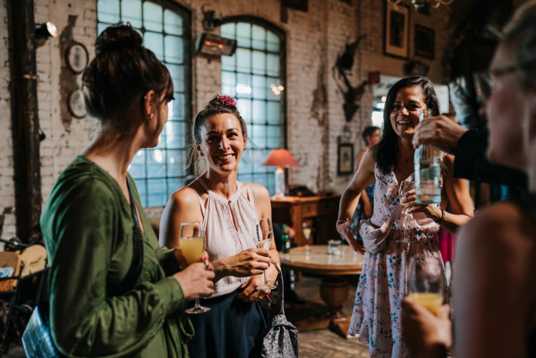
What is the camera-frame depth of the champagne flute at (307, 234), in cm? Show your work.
Edge pixels: (306, 222), (306, 248)
Actual size across the line of sight ~ 28.1 cm
Size in the image = 248 - 222 = 26 px
Focal length ~ 470 px
Distance = focal length * actual size / size in the image = 470 * 28.1 / 26 = 508.0 cm
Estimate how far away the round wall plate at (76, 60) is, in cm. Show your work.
Edge pixels: (76, 41), (76, 74)
Actual size across the line of sight ~ 33.6 cm
Size in the image = 74 - 41 = 33 px
Distance = focal length * actual size / size in the image = 470 * 33.6 / 33 = 478.5 cm
